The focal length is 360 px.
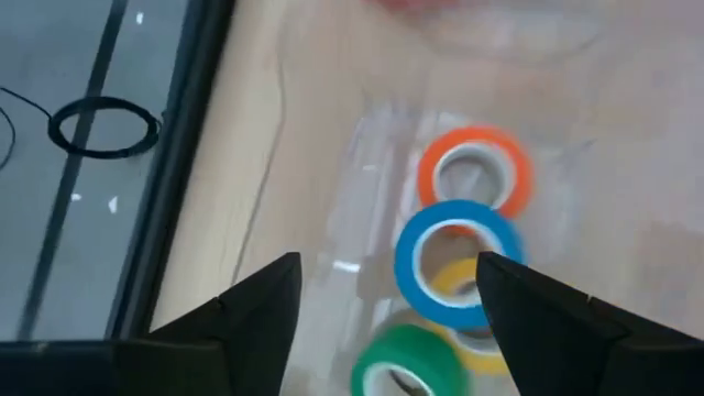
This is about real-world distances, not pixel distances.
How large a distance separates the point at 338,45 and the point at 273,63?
0.164ft

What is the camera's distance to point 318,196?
24.3cm

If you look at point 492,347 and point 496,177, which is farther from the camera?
point 496,177

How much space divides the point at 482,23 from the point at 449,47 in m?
0.026

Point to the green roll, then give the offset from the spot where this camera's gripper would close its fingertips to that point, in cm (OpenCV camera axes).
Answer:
(407, 347), offset (1.7, 5.5, 7.1)

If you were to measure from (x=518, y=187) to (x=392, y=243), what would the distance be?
0.082 meters

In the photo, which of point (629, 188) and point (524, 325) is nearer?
point (524, 325)

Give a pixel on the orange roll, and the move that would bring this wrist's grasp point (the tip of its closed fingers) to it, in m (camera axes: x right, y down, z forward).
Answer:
(473, 136), offset (0.058, -0.056, 0.095)

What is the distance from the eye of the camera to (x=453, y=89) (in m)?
0.230

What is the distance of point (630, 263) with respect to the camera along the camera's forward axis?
197 mm

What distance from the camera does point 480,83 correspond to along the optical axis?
0.744 feet

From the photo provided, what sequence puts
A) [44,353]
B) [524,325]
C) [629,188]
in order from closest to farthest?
[44,353] < [524,325] < [629,188]

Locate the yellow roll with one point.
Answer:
(446, 287)

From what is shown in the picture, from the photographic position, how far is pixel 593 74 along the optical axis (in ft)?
0.696

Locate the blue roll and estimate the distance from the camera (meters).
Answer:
(407,264), 0.174 meters

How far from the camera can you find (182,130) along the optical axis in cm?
25.9

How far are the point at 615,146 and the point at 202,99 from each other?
0.277 meters

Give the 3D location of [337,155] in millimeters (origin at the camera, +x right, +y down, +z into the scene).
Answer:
(-12, -31, 243)

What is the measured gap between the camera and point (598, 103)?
0.688 feet

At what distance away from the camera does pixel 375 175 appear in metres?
0.235

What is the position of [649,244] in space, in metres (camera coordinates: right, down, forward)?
(0.164, 0.024, 0.196)
